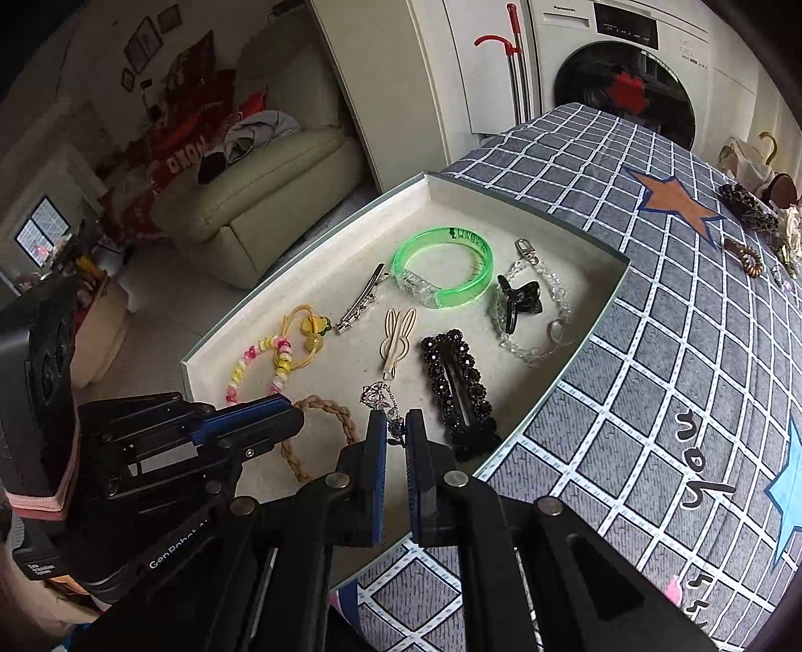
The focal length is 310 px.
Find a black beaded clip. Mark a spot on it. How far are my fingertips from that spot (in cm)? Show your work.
Where the fingertips would meet: pixel (394, 427), depth ≈ 12.9 cm
Black beaded clip: pixel (455, 376), depth ≈ 17.9 cm
Ahead = object depth - fingertip depth = 17.9 - 12.9 = 5.0 cm
Right of the fingertips ≈ 3.6 cm
Down from the fingertips ≈ -1.6 cm
Total distance = √(ahead² + right² + down²) = √(5.0² + 3.6² + (-1.6)²) = 6.4 cm
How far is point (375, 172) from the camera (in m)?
0.94
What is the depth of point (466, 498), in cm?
7.1
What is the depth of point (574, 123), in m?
0.35
